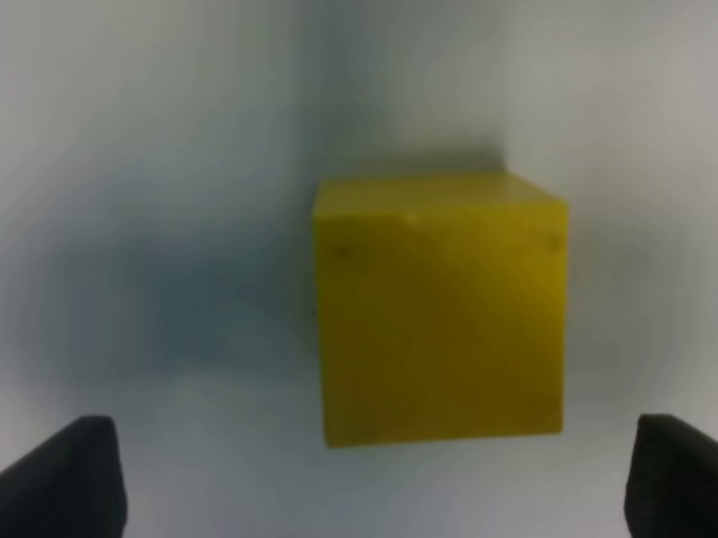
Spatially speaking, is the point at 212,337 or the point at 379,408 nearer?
the point at 379,408

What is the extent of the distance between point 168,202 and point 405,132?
51mm

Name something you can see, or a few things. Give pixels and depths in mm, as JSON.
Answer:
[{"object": "yellow block", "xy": [436, 307], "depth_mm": 112}]

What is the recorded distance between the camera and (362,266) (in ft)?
0.362

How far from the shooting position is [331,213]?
0.109 m

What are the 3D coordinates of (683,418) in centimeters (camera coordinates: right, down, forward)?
(7.3, 3.4, 15.8)

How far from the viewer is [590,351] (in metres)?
0.154

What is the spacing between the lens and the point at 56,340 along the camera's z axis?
5.81 inches

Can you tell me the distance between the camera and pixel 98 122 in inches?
5.46

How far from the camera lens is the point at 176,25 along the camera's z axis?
0.445ft

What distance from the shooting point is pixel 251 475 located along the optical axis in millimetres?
157

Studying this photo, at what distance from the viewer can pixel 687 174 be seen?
146 millimetres

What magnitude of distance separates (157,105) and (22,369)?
2.52 inches

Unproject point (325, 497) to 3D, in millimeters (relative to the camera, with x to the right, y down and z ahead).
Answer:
(-9, 52, 158)

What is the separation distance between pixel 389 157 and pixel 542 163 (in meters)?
0.032

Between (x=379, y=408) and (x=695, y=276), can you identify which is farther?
(x=695, y=276)

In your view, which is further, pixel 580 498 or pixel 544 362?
pixel 580 498

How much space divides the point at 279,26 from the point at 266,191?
0.108 ft
